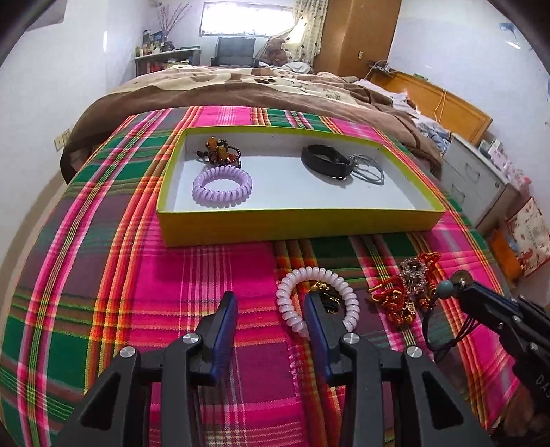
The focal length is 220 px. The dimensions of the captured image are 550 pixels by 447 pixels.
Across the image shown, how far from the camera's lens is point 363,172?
10.62 inches

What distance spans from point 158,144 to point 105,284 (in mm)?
213

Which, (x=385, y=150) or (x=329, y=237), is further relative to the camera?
(x=385, y=150)

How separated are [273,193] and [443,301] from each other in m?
0.193

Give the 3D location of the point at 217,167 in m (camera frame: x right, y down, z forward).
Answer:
(-0.057, -0.057, 0.207)

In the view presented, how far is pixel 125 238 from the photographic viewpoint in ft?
0.460

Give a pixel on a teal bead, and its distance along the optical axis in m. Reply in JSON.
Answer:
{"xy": [445, 288], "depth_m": 0.102}

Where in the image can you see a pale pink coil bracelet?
(288,306)

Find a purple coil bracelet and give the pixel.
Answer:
(222, 185)

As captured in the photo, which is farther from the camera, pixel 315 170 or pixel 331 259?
pixel 315 170

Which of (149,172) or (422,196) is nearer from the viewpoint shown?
(149,172)

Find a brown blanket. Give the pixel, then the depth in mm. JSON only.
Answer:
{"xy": [246, 86], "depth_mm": 771}

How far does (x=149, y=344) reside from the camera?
94mm

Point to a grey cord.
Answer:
(369, 168)

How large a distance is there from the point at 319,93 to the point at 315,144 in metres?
0.945

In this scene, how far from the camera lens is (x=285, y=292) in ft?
0.415

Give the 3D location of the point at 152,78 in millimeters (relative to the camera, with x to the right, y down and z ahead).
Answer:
(-580, -720, 747)

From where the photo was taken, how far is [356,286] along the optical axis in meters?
0.146

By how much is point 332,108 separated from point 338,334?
883 mm

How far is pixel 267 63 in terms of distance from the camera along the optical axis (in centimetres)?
213.0

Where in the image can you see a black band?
(326, 163)

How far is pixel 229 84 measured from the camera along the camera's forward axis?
73.4 centimetres

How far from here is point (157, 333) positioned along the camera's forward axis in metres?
0.100
